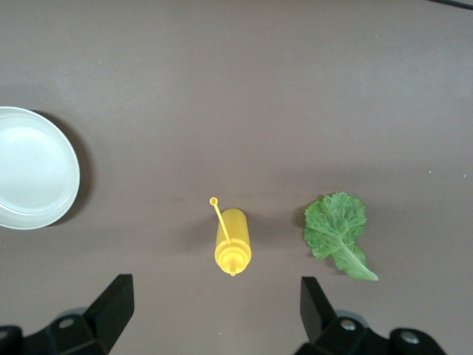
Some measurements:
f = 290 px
Is the yellow squeeze bottle left or right of the gripper, and by how much?
Right: 0.005 m
left/right distance from the fingertips to the lettuce
Right: 0.182 m
what is distance of the lettuce to the camera
Approx. 0.491 m
